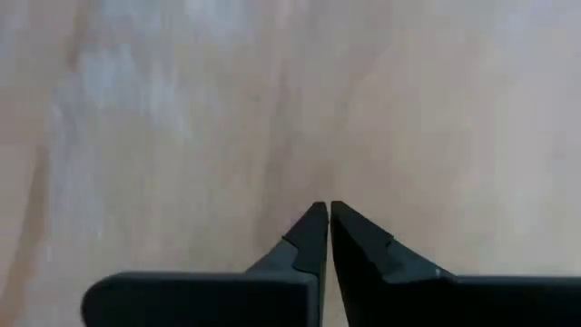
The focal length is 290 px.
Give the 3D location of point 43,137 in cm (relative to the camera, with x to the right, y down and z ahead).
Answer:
(-11.7, -1.4, 13.6)

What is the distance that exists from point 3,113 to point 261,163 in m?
0.126

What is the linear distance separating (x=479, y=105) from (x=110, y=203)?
177 mm

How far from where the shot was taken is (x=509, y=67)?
141 millimetres

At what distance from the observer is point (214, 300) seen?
0.035 m

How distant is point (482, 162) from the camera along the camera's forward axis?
134 mm

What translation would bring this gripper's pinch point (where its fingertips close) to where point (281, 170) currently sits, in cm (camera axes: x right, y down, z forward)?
(-1.5, -1.7, 2.4)

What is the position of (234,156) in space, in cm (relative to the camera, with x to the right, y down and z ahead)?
(-2.7, -0.4, 13.5)

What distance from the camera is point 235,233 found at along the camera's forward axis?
0.424 feet

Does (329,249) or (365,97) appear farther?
(365,97)

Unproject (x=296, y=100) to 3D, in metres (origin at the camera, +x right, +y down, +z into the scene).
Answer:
(0.002, -0.031, 0.139)

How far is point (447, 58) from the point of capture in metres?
0.142

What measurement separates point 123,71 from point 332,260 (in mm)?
132

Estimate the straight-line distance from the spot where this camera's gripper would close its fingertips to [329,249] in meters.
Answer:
0.023

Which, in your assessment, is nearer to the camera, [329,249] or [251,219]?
[329,249]

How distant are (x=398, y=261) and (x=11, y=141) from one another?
0.174m

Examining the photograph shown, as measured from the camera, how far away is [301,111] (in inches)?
5.44

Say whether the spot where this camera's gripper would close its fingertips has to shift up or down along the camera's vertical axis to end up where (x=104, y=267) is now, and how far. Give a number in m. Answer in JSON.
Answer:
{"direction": "down", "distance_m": 0.025}

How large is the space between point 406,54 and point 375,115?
3.5 centimetres

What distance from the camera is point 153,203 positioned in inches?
5.17

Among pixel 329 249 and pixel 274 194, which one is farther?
pixel 274 194

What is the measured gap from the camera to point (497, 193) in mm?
131

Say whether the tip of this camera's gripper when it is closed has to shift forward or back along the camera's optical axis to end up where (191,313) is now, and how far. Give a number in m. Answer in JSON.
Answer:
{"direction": "back", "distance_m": 0.074}

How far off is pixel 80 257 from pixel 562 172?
220 mm

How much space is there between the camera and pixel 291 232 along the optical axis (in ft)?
0.257
